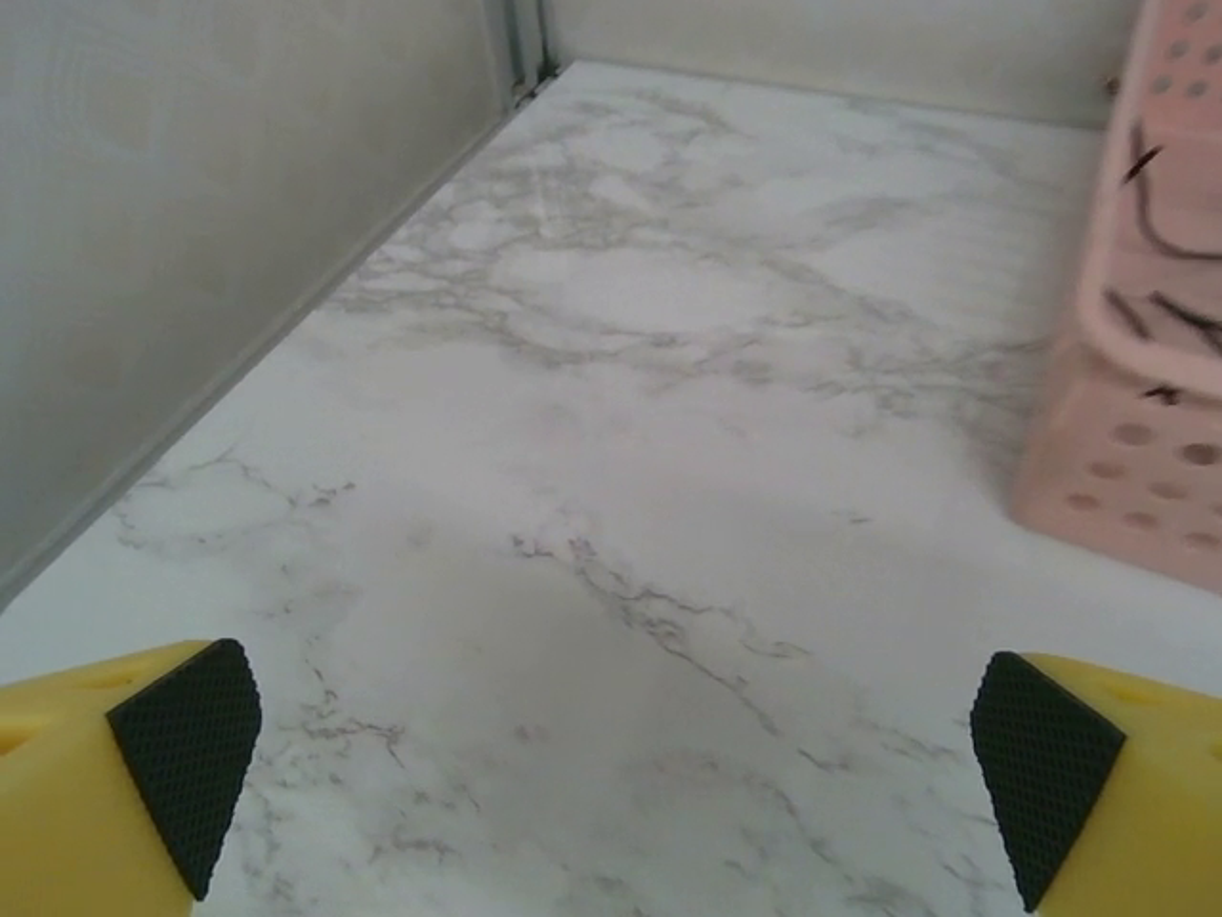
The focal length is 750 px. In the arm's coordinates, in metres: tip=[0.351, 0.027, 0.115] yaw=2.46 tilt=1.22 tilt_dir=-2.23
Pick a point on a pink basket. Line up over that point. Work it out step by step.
Pink basket: pixel (1121, 463)
Spot straight below the gripper: (641, 877)
Offset right in the image ≈ 0.125 m
Offset up in the image ≈ 0.086 m
Image right, in the arm's axes = (cos(yaw), sin(yaw)) = (cos(2.46), sin(2.46)) = (-0.777, 0.630)
Image up, in the arm's axes = (-sin(yaw), cos(yaw)) = (-0.630, -0.777)
Move = offset right × image right + offset up × image up = 0.125 × (-0.777, 0.630) + 0.086 × (-0.630, -0.777) = (-0.151, 0.012) m
Goal = tip + move = (0.351, 0.027) + (-0.151, 0.012) = (0.200, 0.039) m
Distance to move = √((-0.151)² + 0.012²) = 0.151 m
Lined up to begin with (within 0.02 m)? 0.151 ≥ 0.02, so no
